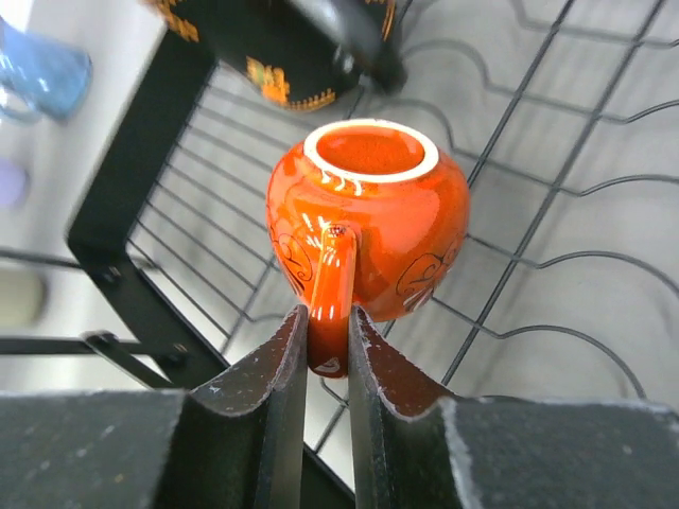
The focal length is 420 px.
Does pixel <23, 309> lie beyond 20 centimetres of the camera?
Yes.
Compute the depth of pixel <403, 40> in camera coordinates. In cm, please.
It's 24.7 centimetres away.
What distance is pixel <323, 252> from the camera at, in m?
0.133 metres, roughly.
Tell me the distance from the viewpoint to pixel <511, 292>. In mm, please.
The camera is 197 millimetres from pixel <511, 292>.
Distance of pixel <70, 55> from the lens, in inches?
The camera is 19.3 inches from pixel <70, 55>.
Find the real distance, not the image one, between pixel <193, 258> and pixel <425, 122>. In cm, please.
Straight line: 19.2 centimetres.
